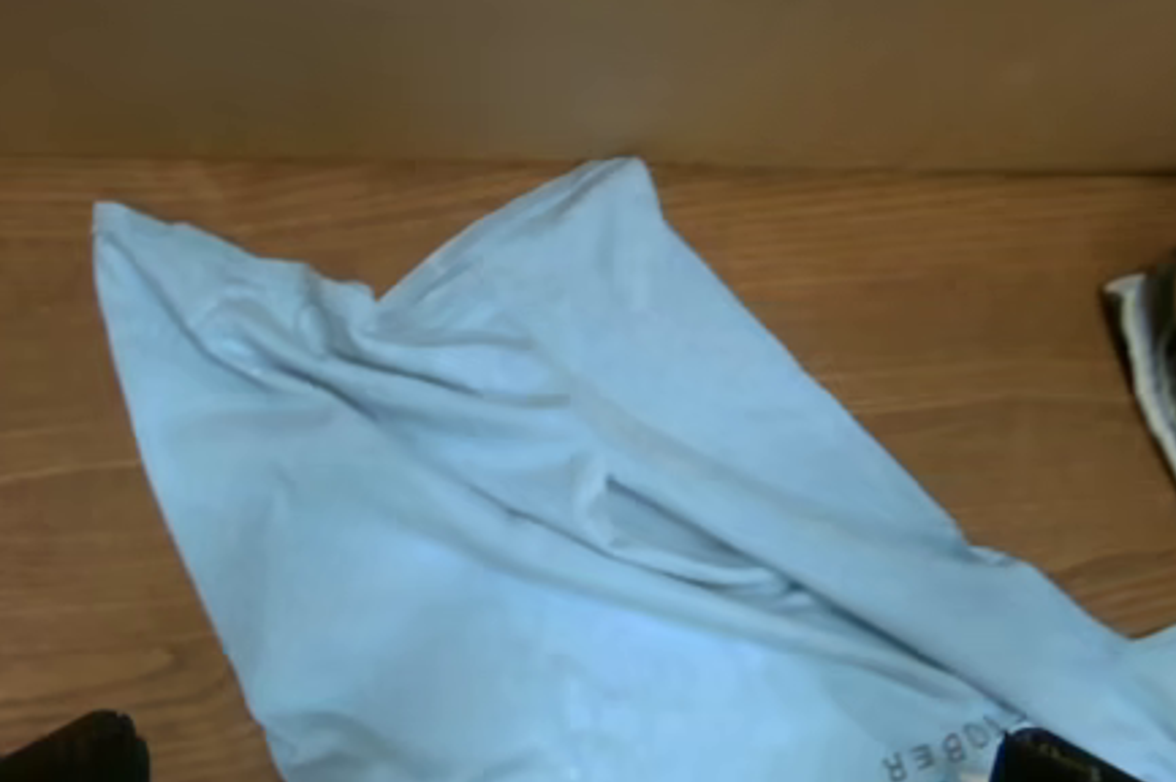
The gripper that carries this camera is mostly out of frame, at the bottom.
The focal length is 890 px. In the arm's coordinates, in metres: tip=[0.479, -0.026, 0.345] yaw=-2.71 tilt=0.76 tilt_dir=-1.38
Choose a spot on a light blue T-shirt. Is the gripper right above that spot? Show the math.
Light blue T-shirt: pixel (645, 663)
Where the gripper would land: (404, 709)
Error right in the picture ≈ 0.120 m
Error up in the picture ≈ 0.024 m
Picture right, in the arm's axes = (cos(yaw), sin(yaw)) = (cos(-2.71), sin(-2.71)) = (-0.908, -0.418)
Picture up, in the arm's axes = (-sin(yaw), cos(yaw)) = (0.418, -0.908)
Move = error right × picture right + error up × picture up = 0.120 × (-0.908, -0.418) + 0.024 × (0.418, -0.908) = (-0.099, -0.072) m
New position = tip + move = (0.479, -0.026) + (-0.099, -0.072) = (0.380, -0.098) m
Distance to move = √((-0.099)² + (-0.072)²) = 0.122 m
Lined up (within 0.02 m)? 0.122 ≥ 0.02, so no
